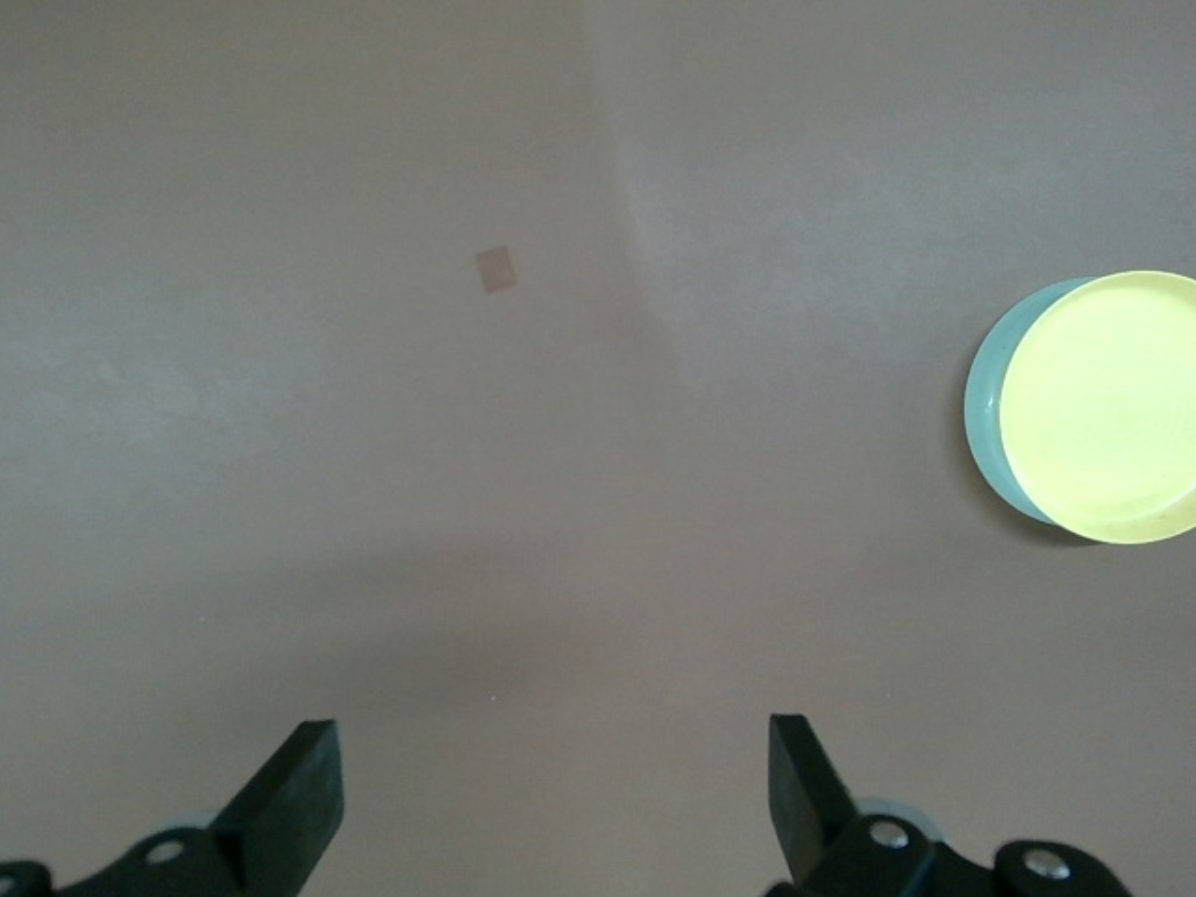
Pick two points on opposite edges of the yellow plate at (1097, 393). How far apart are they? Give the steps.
True span ≈ 18.2 cm
Edges: (1097, 279), (1097, 539)
Apparent span = 539 - 279 = 260 px
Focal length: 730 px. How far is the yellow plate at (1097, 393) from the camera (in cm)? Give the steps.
Distance = focal length * true span / apparent span = 730 * 18.2 / 260 = 51.1 cm
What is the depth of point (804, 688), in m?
0.545
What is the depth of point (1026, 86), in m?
0.503
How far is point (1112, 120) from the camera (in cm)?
50.5
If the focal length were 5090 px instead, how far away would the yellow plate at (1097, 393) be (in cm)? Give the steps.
Distance = focal length * true span / apparent span = 5090 * 18.2 / 260 = 356.3 cm
